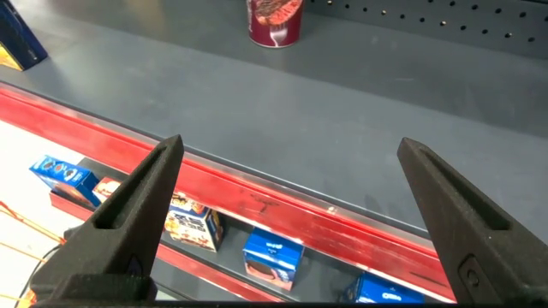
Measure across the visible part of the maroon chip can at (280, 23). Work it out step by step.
Physical span: about 6.7 cm
Endpoints: (248, 23), (300, 23)
Apparent span = 300 - 248 = 52 px
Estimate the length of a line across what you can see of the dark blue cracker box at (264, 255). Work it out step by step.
Physical span: about 10.1 cm
Endpoints: (244, 247), (296, 268)
Apparent span = sqrt((296 - 244)^2 + (268 - 247)^2) = 56 px
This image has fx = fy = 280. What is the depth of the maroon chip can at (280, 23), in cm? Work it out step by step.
Depth = focal length * physical span / apparent span = 280 * 6.7 / 52 = 36.1 cm
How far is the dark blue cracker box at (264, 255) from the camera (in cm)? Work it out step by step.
Depth = focal length * physical span / apparent span = 280 * 10.1 / 56 = 50.5 cm
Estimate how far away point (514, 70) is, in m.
0.364
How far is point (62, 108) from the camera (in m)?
0.310
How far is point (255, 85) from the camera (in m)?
0.331
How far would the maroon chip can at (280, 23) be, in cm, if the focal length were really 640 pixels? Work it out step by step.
Depth = focal length * physical span / apparent span = 640 * 6.7 / 52 = 82.5 cm
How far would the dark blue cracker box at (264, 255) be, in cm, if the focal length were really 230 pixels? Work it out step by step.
Depth = focal length * physical span / apparent span = 230 * 10.1 / 56 = 41.5 cm
